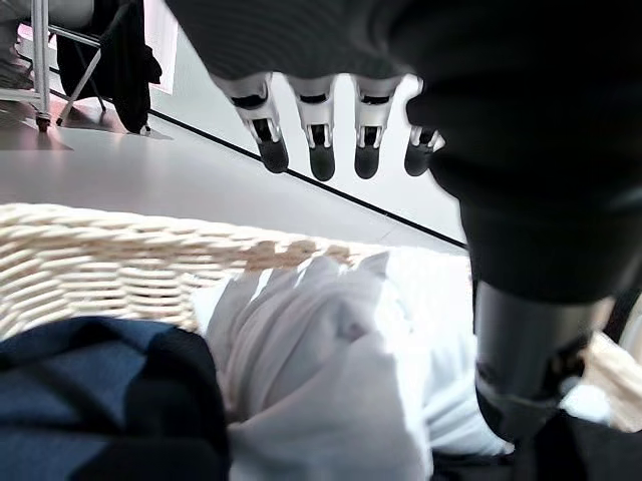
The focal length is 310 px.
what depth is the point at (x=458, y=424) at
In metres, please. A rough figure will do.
0.14m

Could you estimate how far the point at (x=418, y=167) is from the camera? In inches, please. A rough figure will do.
7in

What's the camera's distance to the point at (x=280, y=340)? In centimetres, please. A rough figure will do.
9cm

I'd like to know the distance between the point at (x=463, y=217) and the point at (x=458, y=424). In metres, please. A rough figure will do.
0.11m

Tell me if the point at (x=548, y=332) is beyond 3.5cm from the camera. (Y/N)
Y

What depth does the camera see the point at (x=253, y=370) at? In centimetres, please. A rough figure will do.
9cm

